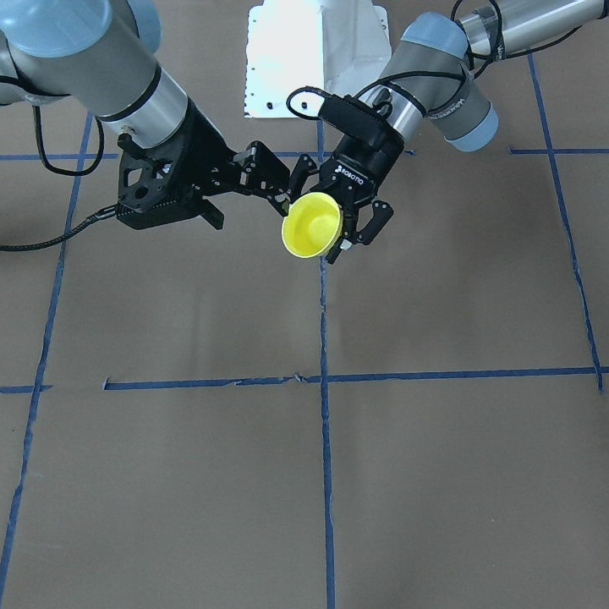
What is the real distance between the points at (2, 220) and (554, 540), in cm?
94.3
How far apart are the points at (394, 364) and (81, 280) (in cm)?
48.7
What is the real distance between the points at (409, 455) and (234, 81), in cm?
72.9
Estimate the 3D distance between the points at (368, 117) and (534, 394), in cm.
44.8
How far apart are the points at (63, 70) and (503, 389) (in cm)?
65.8
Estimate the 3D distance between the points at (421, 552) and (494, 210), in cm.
54.3
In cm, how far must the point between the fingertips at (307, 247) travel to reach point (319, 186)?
7.9
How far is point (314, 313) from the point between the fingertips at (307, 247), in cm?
14.5
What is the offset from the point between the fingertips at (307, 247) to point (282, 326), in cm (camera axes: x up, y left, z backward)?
-10.6, 4.8, -10.8
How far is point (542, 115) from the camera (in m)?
1.057
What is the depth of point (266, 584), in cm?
72.7
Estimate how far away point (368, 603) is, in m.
0.722
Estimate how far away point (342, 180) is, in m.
0.744
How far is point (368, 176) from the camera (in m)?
0.736
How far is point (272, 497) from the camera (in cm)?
76.8
